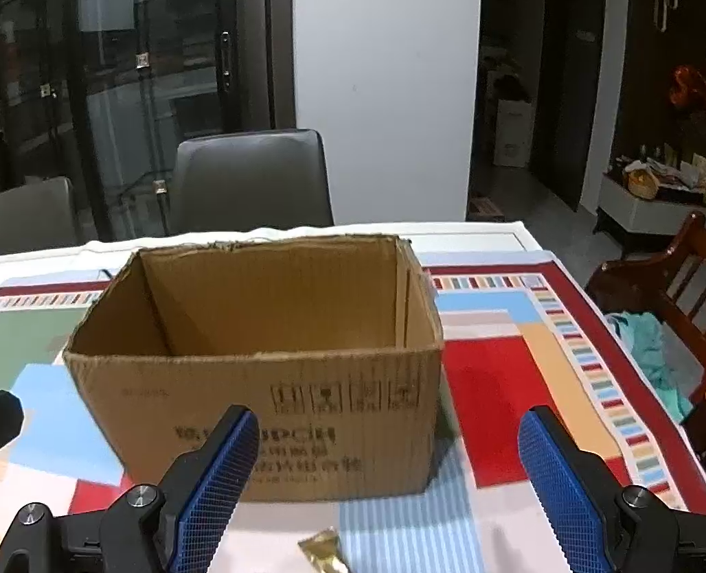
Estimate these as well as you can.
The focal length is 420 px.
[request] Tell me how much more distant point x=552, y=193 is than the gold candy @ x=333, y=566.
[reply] 266 centimeters farther.
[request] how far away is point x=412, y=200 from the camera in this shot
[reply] About 147 centimeters from the camera.
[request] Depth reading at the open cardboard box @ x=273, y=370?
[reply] Somewhere near 21 centimeters.
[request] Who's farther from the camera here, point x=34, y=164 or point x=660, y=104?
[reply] I'd go with point x=660, y=104.
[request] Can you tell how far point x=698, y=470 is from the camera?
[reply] 26 centimeters.
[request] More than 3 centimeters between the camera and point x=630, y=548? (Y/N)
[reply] Y.
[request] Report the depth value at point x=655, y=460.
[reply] Approximately 28 centimeters.
